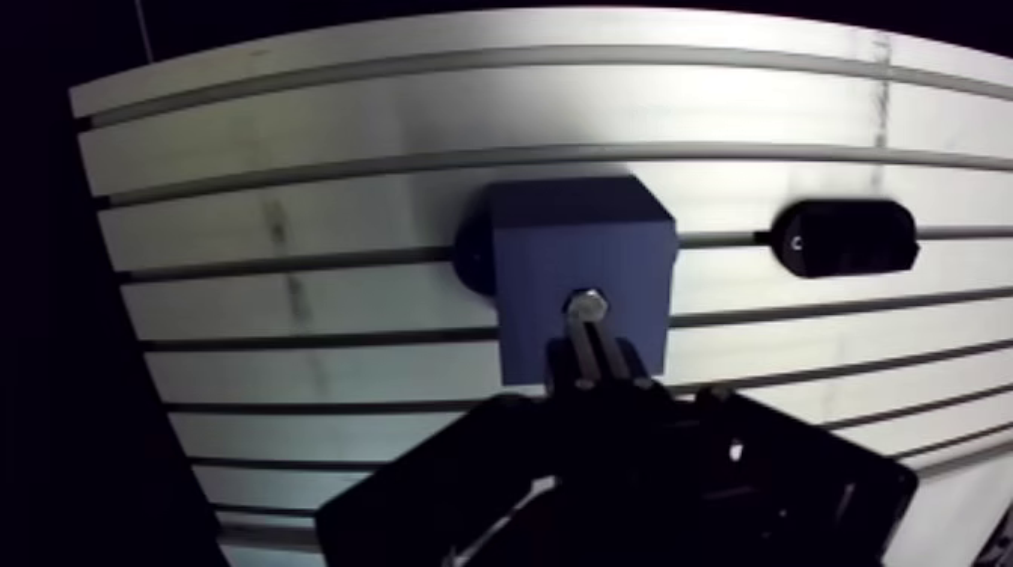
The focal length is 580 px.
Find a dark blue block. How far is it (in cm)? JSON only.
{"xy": [582, 229], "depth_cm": 22.6}
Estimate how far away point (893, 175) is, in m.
0.280
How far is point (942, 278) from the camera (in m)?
0.309
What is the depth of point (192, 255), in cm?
30.7
